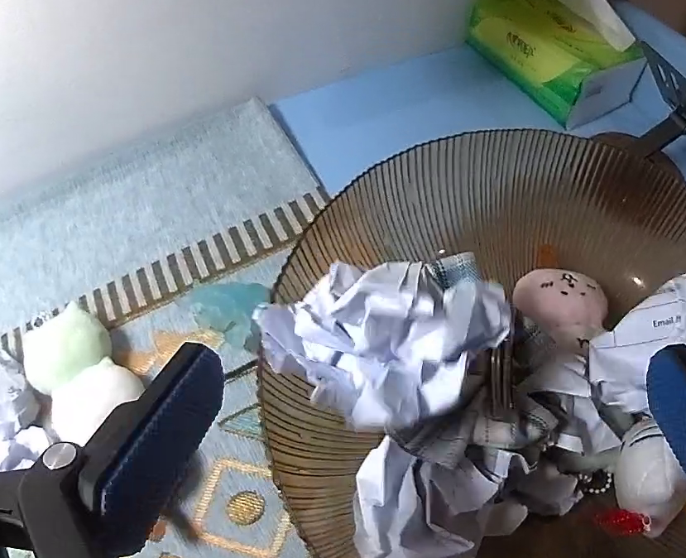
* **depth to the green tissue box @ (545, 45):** 13 inches
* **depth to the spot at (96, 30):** 10 inches
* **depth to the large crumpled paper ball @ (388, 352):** 6 inches
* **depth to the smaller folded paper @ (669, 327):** 7 inches
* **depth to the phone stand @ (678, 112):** 11 inches
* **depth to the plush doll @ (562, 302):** 9 inches
